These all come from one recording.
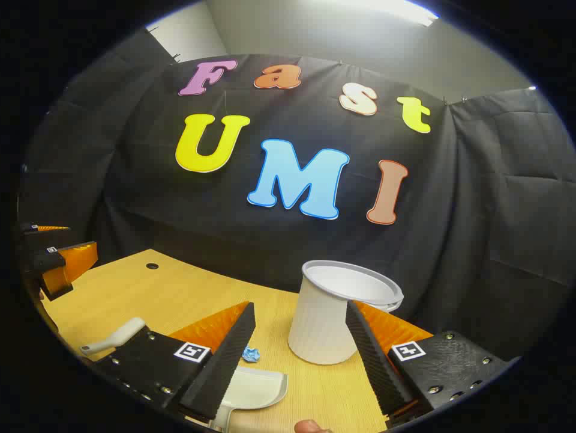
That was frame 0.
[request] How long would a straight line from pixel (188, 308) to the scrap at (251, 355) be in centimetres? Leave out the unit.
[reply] 22.5
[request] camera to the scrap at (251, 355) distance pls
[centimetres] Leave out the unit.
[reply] 27.7
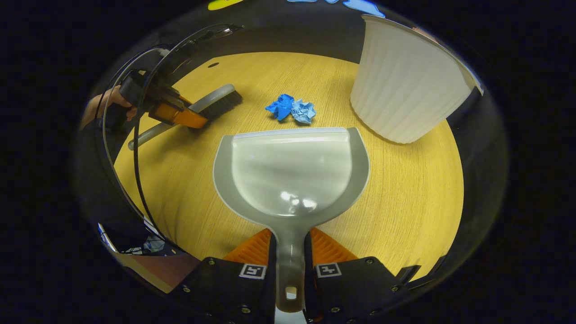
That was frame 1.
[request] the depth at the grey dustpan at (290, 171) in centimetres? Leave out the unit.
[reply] 17.6
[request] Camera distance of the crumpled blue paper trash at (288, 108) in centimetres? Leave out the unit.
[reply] 21.4
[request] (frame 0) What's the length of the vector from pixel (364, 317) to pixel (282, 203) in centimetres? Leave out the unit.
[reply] 65.9
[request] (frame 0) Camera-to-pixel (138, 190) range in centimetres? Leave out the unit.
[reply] 71.2
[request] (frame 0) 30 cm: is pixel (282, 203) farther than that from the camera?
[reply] Yes
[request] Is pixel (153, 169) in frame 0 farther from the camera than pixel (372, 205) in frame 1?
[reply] Yes
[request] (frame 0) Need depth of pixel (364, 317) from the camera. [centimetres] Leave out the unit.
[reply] 10.8
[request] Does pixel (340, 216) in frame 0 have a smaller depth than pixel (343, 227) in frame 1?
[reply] No
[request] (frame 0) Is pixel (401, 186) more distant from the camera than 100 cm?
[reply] No
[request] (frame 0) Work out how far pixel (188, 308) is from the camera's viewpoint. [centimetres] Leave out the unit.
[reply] 39.8
